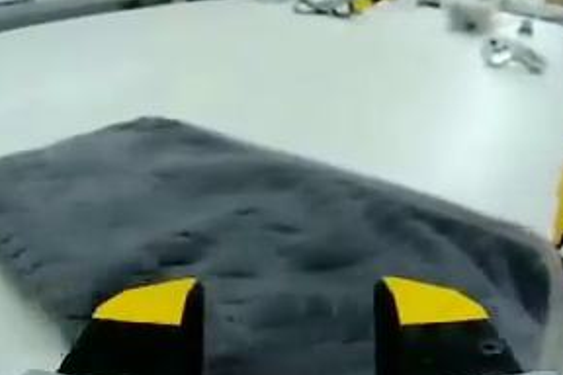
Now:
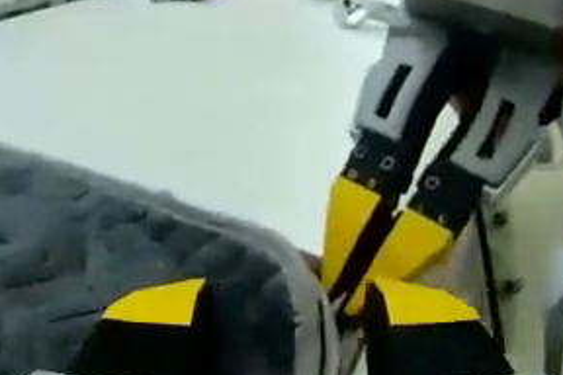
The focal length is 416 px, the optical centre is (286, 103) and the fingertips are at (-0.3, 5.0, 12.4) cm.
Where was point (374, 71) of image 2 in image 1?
out of view
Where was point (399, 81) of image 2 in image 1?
out of view
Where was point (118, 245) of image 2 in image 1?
[406, 238]
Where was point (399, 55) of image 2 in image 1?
out of view
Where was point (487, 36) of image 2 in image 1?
out of view
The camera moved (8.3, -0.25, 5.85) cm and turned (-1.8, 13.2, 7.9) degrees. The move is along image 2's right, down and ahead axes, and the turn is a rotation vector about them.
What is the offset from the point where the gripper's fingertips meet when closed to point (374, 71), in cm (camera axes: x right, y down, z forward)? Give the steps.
Match in image 1: out of view, so can't triangulate
Depth ≈ 17.6 cm
Right of the camera = (x - centre x) · depth / focal length = (374 - 286) · 17.6 / 416 = 3.7 cm
Down from the camera = (y - centre y) · depth / focal length = (71 - 103) · 17.6 / 416 = -1.4 cm
From the fingertips = (right, down, depth) - fingertips = (3.7, -1.4, 17.6) - (-0.3, 5.0, 12.4) = (4.0, -6.4, 5.2) cm
Would closing now pinch that exact spot? no
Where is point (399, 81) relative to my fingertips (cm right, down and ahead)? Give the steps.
Match in image 1: out of view, so can't triangulate
Depth ≈ 17.1 cm
Right of the camera ≈ 4.8 cm
Down from the camera ≈ -0.9 cm
From the fingertips = (right, down, depth) - fingertips = (4.8, -0.9, 17.1) - (-0.3, 5.0, 12.4) = (5.1, -5.9, 4.7) cm
Would closing now pinch that exact spot? no
